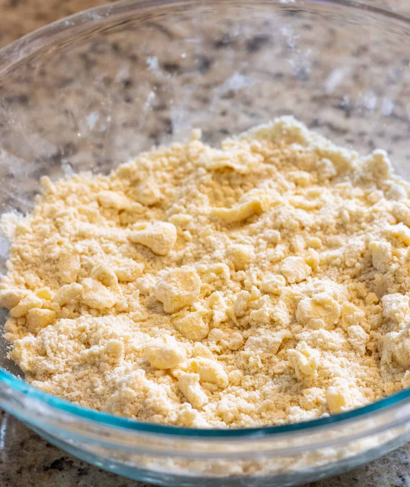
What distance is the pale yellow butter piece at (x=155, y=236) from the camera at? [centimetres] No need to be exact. 38 centimetres
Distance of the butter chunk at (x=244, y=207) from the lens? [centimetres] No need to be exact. 39 centimetres
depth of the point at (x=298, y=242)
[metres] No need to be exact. 0.38 metres
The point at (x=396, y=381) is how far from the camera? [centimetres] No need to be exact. 33 centimetres
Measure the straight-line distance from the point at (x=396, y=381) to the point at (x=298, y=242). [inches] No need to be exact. 3 inches
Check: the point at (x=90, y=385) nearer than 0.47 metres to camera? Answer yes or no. yes
